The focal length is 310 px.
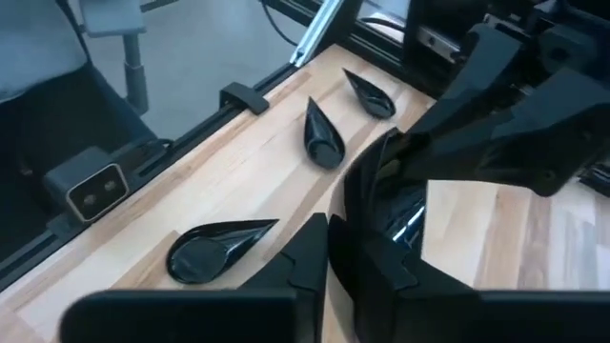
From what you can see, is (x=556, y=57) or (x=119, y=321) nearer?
(x=119, y=321)

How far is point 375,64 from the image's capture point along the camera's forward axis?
1.725ft

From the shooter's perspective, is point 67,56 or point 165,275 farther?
point 67,56

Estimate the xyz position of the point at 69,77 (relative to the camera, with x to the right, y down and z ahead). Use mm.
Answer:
(-469, -197, 609)

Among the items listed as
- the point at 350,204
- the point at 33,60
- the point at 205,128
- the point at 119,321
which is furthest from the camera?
the point at 33,60

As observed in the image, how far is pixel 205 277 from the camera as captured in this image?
0.256m

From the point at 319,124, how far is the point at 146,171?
0.647 ft

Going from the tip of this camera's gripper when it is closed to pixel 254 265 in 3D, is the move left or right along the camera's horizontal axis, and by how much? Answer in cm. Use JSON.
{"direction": "left", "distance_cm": 5.6}

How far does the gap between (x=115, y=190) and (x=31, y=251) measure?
7.6 centimetres

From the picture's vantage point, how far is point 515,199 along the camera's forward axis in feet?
1.320

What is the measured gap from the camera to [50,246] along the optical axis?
251 millimetres

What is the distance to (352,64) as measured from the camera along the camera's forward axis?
51.5 cm

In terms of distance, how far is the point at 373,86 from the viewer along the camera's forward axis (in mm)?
451

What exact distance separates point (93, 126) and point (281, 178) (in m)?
0.430

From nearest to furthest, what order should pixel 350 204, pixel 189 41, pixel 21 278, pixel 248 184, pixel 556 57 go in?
1. pixel 350 204
2. pixel 556 57
3. pixel 21 278
4. pixel 248 184
5. pixel 189 41

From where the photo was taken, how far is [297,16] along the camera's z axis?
55.7cm

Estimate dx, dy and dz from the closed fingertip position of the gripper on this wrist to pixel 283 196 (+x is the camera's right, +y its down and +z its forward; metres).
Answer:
(-0.034, 0.003, 0.219)

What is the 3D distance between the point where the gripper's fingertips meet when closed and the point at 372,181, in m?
0.021

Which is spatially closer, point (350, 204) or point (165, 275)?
point (350, 204)

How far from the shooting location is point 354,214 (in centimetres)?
9.8

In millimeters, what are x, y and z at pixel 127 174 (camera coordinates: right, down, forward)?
(-160, -2, 277)

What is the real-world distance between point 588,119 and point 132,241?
1.016 ft

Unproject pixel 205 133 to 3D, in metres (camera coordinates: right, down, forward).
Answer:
(-0.115, -0.049, 0.356)

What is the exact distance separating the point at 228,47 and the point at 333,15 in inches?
68.08

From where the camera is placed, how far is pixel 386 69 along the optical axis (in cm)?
52.0

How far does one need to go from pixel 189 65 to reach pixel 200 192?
1.760m

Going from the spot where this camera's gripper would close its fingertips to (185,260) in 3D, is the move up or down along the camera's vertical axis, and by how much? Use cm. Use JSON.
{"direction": "down", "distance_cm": 5.2}
